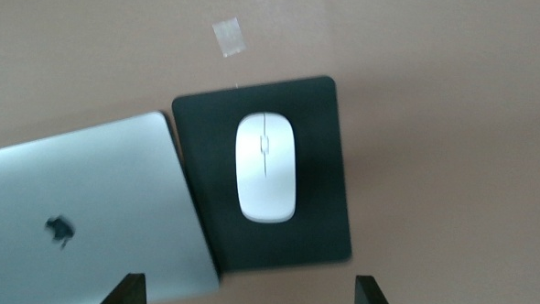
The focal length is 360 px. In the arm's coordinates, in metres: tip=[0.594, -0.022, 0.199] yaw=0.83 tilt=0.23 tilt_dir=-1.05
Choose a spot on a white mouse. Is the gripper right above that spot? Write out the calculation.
White mouse: at (265, 145)
Going straight down, the gripper lands at: (276, 154)
Error right in the picture ≈ -0.010 m
Error up in the picture ≈ 0.008 m
Picture right, in the arm's axes = (cos(yaw), sin(yaw)) = (cos(0.83), sin(0.83)) = (0.675, 0.738)
Picture up, in the arm's axes = (-sin(yaw), cos(yaw)) = (-0.738, 0.675)
Move = error right * picture right + error up * picture up = -0.010 * (0.675, 0.738) + 0.008 * (-0.738, 0.675) = (-0.013, -0.002) m
Target = tip + move = (0.594, -0.022) + (-0.013, -0.002) = (0.581, -0.024) m
Length of the move = sqrt((-0.013)^2 + (-0.002)^2) = 0.013 m
Lined up (within 0.02 m)? 0.013 < 0.02, so yes
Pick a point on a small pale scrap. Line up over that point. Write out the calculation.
Small pale scrap: at (227, 30)
Going straight down, the gripper lands at: (276, 154)
Error right in the picture ≈ -0.045 m
Error up in the picture ≈ 0.115 m
Picture right, in the arm's axes = (cos(yaw), sin(yaw)) = (cos(0.83), sin(0.83)) = (0.675, 0.738)
Picture up, in the arm's axes = (-sin(yaw), cos(yaw)) = (-0.738, 0.675)
Move = error right * picture right + error up * picture up = -0.045 * (0.675, 0.738) + 0.115 * (-0.738, 0.675) = (-0.115, 0.044) m
Target = tip + move = (0.594, -0.022) + (-0.115, 0.044) = (0.479, 0.022) m
Length of the move = sqrt((-0.115)^2 + 0.044^2) = 0.123 m
Lined up already (within 0.02 m)? 0.123 >= 0.02, so no
